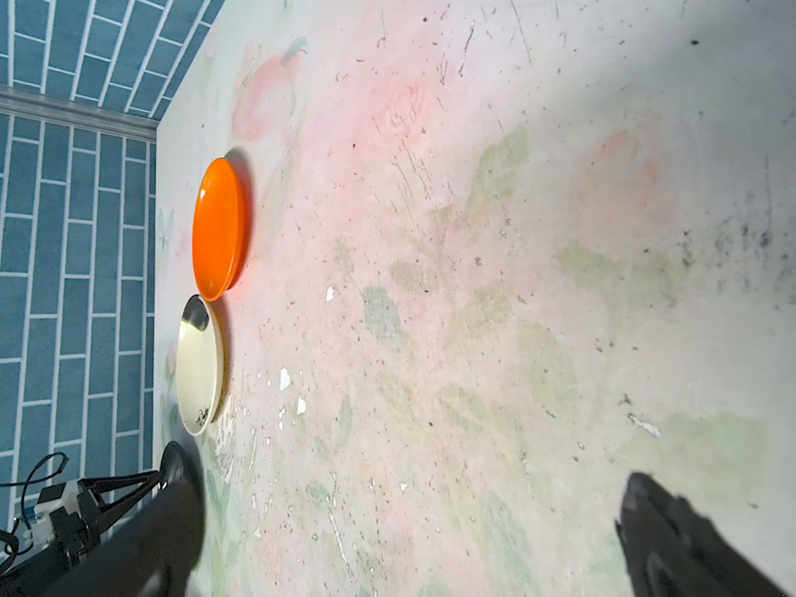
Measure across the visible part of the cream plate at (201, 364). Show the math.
True size ≈ 16.0 cm
Opposite edges: (195, 435), (203, 299)
Apparent size = √((203 - 195)² + (435 - 299)²) = 136 px
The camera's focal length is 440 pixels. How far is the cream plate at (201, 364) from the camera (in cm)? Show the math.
Distance = focal length · true size / apparent size = 440 · 16.0 / 136 = 51.8 cm
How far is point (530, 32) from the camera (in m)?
0.217
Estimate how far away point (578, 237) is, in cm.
19.2
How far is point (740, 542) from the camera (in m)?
0.144
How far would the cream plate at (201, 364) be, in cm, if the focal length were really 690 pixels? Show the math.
Distance = focal length · true size / apparent size = 690 · 16.0 / 136 = 81.2 cm
